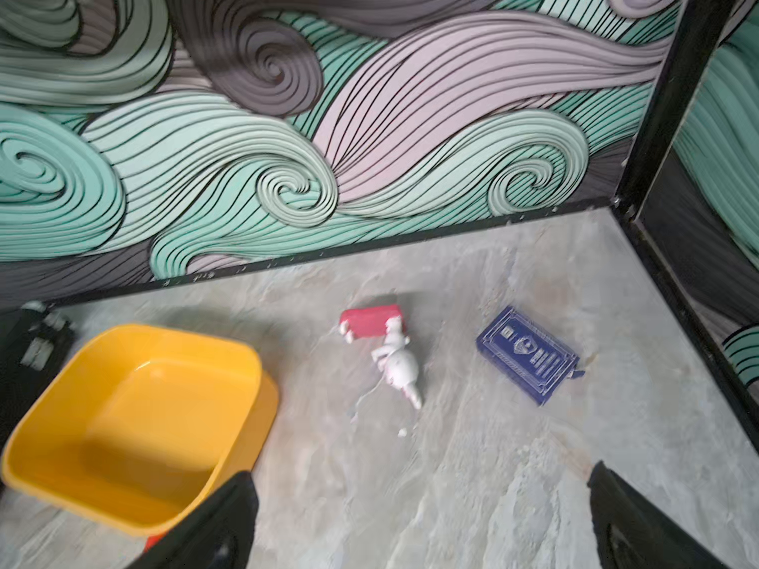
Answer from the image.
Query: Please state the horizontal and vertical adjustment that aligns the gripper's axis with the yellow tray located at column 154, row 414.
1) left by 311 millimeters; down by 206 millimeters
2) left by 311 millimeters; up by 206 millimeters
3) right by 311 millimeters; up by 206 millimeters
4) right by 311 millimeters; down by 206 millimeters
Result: 1
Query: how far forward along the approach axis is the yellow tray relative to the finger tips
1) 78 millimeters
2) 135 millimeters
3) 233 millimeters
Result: 3
